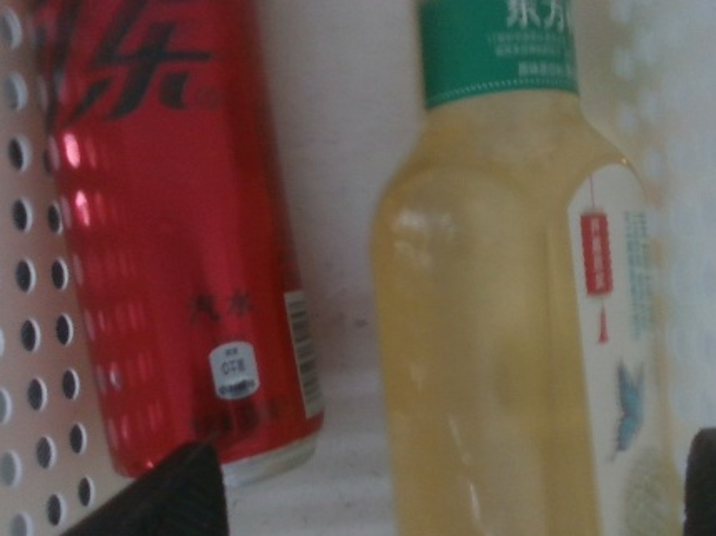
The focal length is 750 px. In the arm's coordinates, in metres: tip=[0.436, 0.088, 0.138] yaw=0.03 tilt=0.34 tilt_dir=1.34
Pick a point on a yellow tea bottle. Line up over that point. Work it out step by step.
Yellow tea bottle: at (511, 334)
Going straight down, the gripper lands at: (429, 435)
Gap right in the picture ≈ 0.018 m
Gap up in the picture ≈ 0.021 m
Picture right, in the arm's axes = (cos(yaw), sin(yaw)) = (cos(0.03), sin(0.03)) = (1.000, 0.030)
Picture up, in the arm's axes = (-sin(yaw), cos(yaw)) = (-0.030, 1.000)
Move = gap right × picture right + gap up × picture up = 0.018 × (1.000, 0.030) + 0.021 × (-0.030, 1.000) = (0.017, 0.022) m
Target = tip + move = (0.436, 0.088) + (0.017, 0.022) = (0.453, 0.110) m
Length of the move = √(0.017² + 0.022²) = 0.028 m
Lined up before the move (within 0.02 m)? 0.028 ≥ 0.02, so no
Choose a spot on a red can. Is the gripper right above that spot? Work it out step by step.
Red can: at (179, 234)
Going straight down, the gripper lands at: (429, 435)
Gap right in the picture ≈ -0.055 m
Gap up in the picture ≈ 0.047 m
Picture right, in the arm's axes = (cos(yaw), sin(yaw)) = (cos(0.03), sin(0.03)) = (1.000, 0.030)
Picture up, in the arm's axes = (-sin(yaw), cos(yaw)) = (-0.030, 1.000)
Move = gap right × picture right + gap up × picture up = -0.055 × (1.000, 0.030) + 0.047 × (-0.030, 1.000) = (-0.056, 0.045) m
Target = tip + move = (0.436, 0.088) + (-0.056, 0.045) = (0.380, 0.133) m
Length of the move = √((-0.056)² + 0.045²) = 0.072 m
Lined up (within 0.02 m)? 0.072 ≥ 0.02, so no
